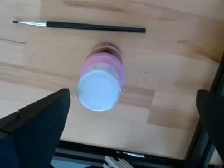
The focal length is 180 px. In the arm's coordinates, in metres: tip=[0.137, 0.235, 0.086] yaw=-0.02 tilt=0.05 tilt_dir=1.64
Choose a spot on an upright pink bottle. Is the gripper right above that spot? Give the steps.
Upright pink bottle: at (99, 81)
Where the gripper would land: (128, 55)
Gap right in the picture ≈ -0.022 m
Gap up in the picture ≈ 0.010 m (measured in the arm's xy plane; from this camera angle, the point appears below the landing spot)
Picture right, in the arm's axes = (cos(yaw), sin(yaw)) = (cos(-0.02), sin(-0.02)) = (1.000, -0.020)
Picture up, in the arm's axes = (-sin(yaw), cos(yaw)) = (0.020, 1.000)
Move = gap right · picture right + gap up · picture up = -0.022 · (1.000, -0.020) + 0.010 · (0.020, 1.000) = (-0.022, 0.010) m
New position = tip + move = (0.137, 0.235) + (-0.022, 0.010) = (0.115, 0.245) m
Length of the move = √((-0.022)² + 0.010²) = 0.024 m
Lined up (within 0.02 m)? 0.024 ≥ 0.02, so no
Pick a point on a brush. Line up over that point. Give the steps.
Brush: at (80, 26)
Where the gripper would land: (128, 55)
Gap right in the picture ≈ -0.052 m
Gap up in the picture ≈ 0.033 m
Picture right, in the arm's axes = (cos(yaw), sin(yaw)) = (cos(-0.02), sin(-0.02)) = (1.000, -0.020)
Picture up, in the arm's axes = (-sin(yaw), cos(yaw)) = (0.020, 1.000)
Move = gap right · picture right + gap up · picture up = -0.052 · (1.000, -0.020) + 0.033 · (0.020, 1.000) = (-0.051, 0.034) m
New position = tip + move = (0.137, 0.235) + (-0.051, 0.034) = (0.086, 0.269) m
Length of the move = √((-0.051)² + 0.034²) = 0.061 m
Lined up already (within 0.02 m)? 0.061 ≥ 0.02, so no
